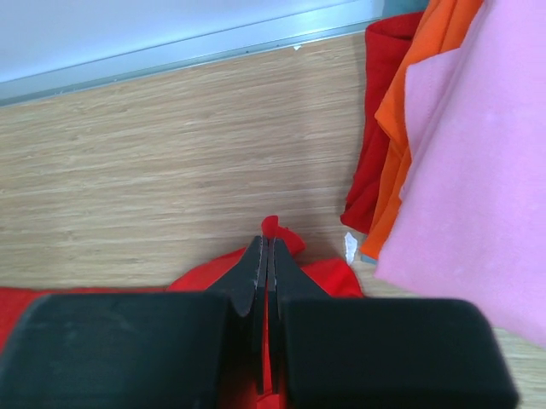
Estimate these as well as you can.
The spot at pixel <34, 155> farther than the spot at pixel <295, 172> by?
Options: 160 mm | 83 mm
83 mm

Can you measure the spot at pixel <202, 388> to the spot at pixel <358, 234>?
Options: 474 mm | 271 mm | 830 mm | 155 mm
271 mm

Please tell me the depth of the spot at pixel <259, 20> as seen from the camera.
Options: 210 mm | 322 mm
322 mm

